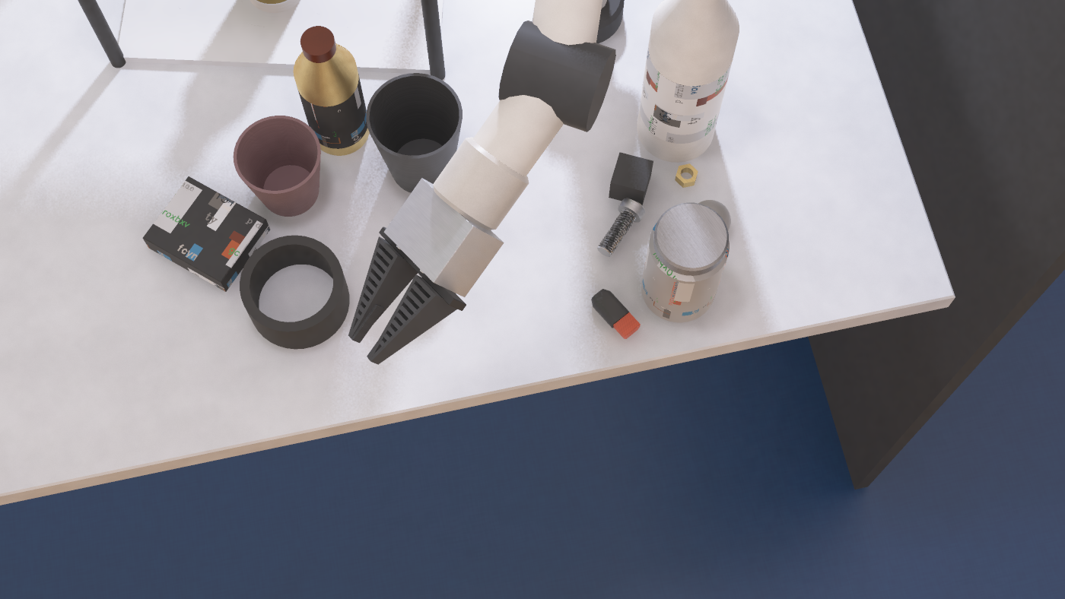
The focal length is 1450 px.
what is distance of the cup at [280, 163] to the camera Around 4.6 feet
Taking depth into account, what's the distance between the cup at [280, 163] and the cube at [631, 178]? Around 1.1 feet
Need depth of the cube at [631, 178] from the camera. Around 4.5 feet
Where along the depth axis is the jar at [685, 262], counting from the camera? Around 4.1 feet
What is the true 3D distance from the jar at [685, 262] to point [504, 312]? Around 0.7 feet
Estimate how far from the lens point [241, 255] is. Around 4.4 feet
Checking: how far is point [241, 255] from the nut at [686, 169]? Around 1.4 feet
